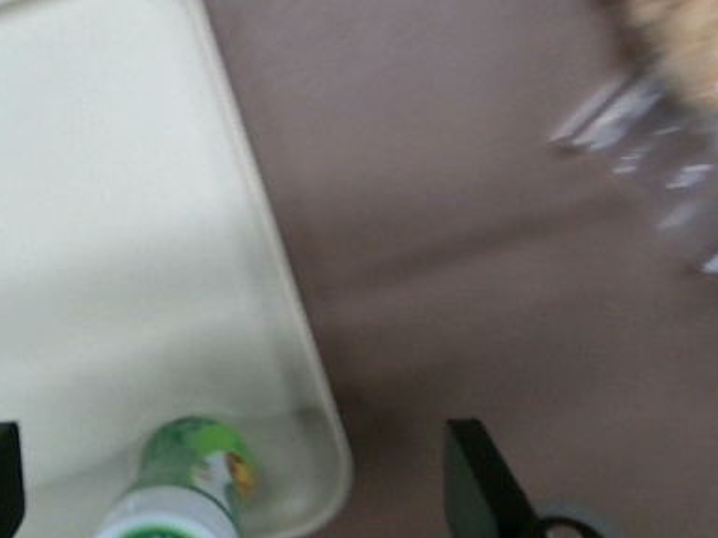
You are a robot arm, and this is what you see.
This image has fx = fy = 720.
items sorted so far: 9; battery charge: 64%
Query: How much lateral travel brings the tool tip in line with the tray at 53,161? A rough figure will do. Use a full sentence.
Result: Measured sideways from the fingers, the position of the tray at 53,161 is 4 inches left.
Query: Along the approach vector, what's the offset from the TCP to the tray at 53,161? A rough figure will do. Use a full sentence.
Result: The along-axis distance from the fingertips to the tray at 53,161 works out to 7 inches.
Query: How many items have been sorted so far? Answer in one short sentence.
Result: So far, 9 items have been sorted.
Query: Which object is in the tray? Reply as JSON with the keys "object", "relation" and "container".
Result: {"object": "green container with a white cap", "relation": "in", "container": "tray"}
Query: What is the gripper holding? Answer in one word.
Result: Nothing
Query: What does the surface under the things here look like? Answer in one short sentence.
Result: It is a plain, brownish surface.
